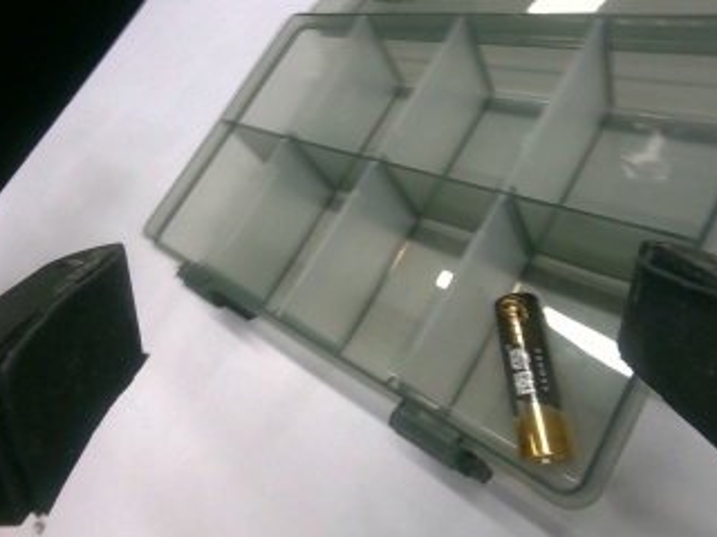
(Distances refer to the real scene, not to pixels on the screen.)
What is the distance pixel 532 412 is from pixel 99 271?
0.381 feet

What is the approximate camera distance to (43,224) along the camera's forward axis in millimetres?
357

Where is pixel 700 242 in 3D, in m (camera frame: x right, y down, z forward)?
(0.076, -0.006, 0.111)

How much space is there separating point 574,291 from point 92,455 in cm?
22.6

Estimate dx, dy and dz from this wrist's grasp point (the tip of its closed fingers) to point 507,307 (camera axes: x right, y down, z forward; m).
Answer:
(0.041, 0.006, 0.041)

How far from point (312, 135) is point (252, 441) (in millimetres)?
127

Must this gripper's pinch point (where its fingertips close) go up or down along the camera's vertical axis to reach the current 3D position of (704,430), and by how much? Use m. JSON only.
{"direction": "down", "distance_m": 0.018}

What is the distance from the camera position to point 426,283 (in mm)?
185

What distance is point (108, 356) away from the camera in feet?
0.25

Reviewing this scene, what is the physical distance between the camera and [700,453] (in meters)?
0.13

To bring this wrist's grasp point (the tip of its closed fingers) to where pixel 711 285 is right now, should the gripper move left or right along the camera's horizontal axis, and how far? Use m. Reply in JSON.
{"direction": "right", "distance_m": 0.045}

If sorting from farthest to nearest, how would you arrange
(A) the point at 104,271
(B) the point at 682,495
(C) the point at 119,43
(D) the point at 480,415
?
(C) the point at 119,43 > (D) the point at 480,415 > (B) the point at 682,495 > (A) the point at 104,271

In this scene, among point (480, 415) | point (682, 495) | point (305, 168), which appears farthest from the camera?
point (305, 168)

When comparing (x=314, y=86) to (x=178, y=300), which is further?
(x=178, y=300)

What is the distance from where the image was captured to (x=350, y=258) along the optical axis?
17.4 cm

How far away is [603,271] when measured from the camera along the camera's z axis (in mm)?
153

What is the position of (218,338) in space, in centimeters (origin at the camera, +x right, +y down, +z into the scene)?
(-6.5, 3.3, 22.3)

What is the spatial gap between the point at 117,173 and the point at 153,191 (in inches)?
2.13

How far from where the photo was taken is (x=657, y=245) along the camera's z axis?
0.08 metres

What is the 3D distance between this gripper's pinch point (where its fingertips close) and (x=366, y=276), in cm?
7.2

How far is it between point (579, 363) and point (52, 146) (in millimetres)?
444

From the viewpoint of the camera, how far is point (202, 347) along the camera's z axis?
22.5 centimetres

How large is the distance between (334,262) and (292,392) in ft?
0.20

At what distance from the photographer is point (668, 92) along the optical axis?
0.17 meters

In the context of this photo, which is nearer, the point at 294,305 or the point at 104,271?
the point at 104,271

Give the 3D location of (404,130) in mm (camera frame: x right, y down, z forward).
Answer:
(16, -49, 173)

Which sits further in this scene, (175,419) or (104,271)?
(175,419)
